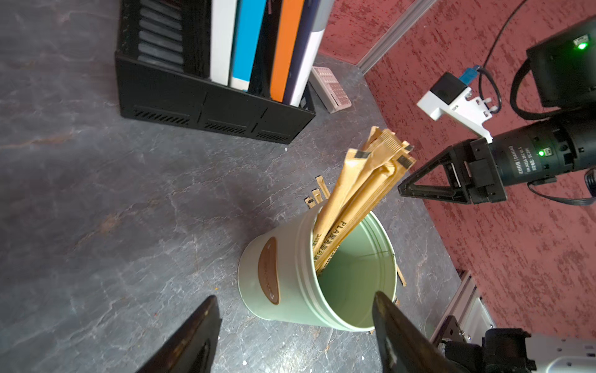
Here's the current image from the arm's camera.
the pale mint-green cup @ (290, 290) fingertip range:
8 cm
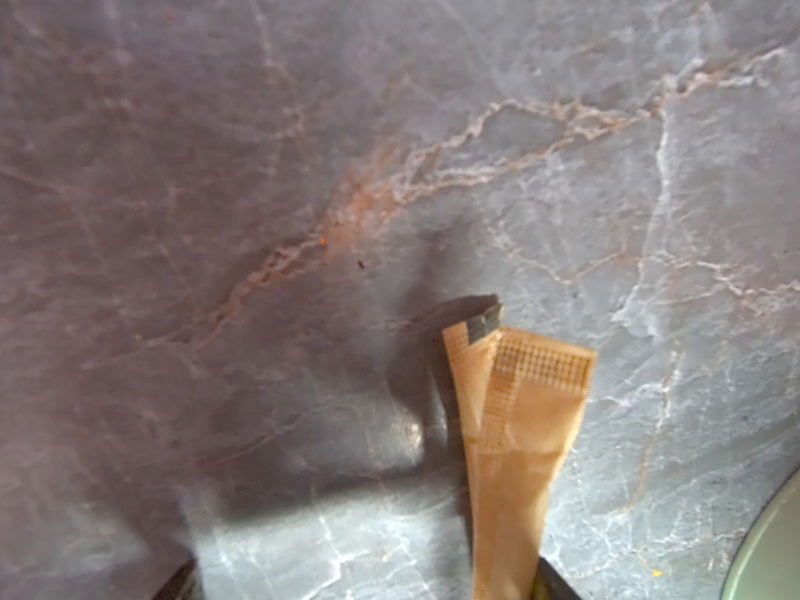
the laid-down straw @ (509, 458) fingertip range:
4 cm
